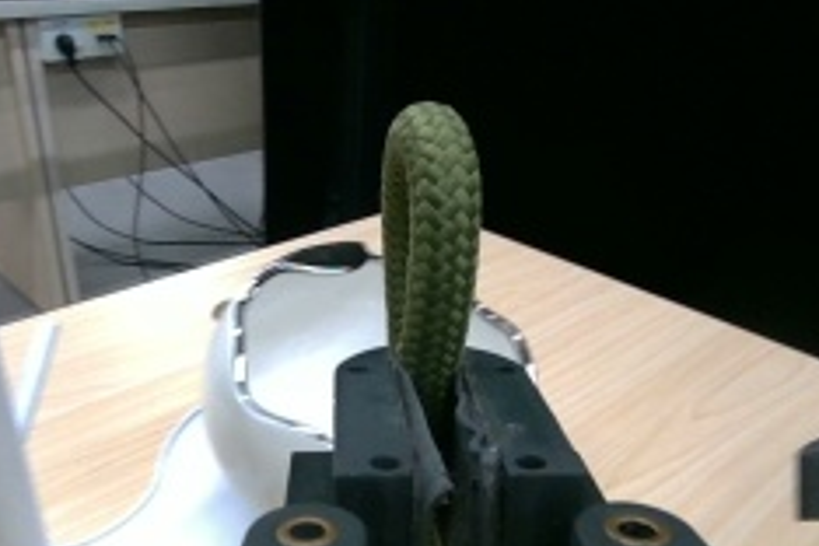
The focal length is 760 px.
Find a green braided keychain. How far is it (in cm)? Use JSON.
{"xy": [432, 180], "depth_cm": 9.1}
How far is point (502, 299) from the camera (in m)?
0.56
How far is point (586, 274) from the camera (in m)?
0.60
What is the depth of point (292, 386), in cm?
33.9
